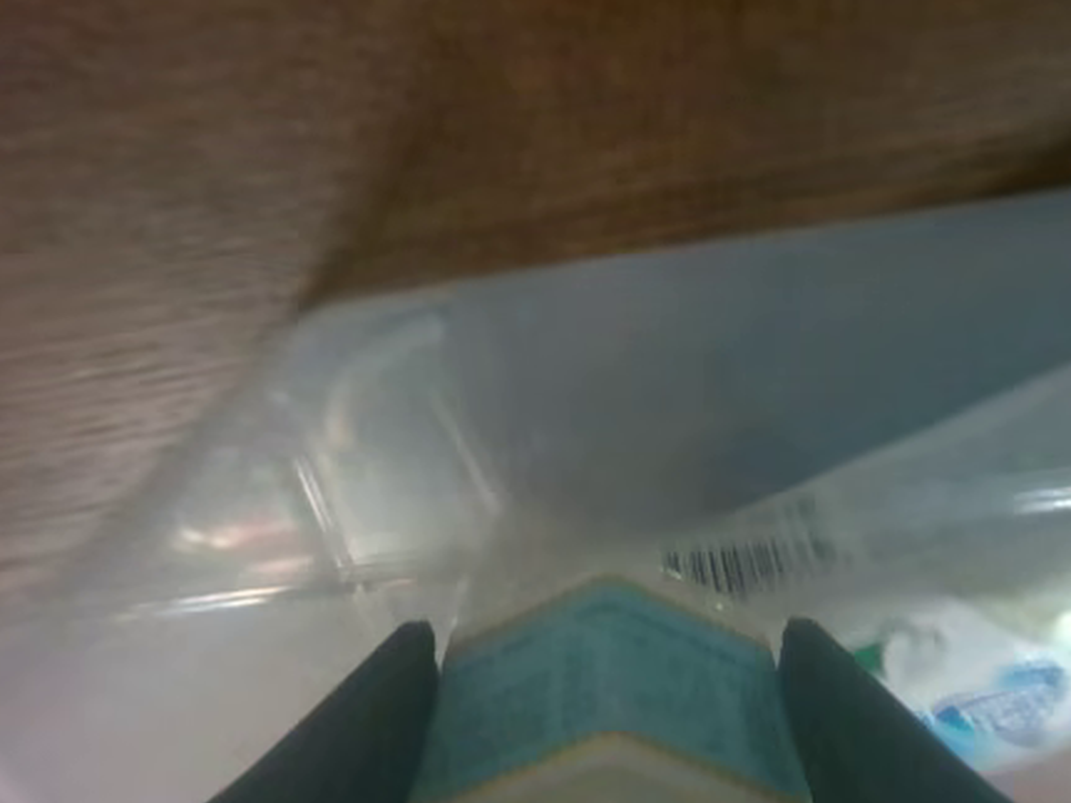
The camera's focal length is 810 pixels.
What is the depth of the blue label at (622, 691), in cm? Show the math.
Physical span ≈ 3.5 cm
Edge pixels: (442, 694), (777, 690)
Span in pixels = √((777 - 442)² + (694 - 690)²) = 335 px
Distance = focal length × physical span / span in pixels = 810 × 3.5 / 335 = 8.5 cm
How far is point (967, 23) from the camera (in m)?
0.10
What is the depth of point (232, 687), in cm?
16.7
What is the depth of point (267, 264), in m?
0.12
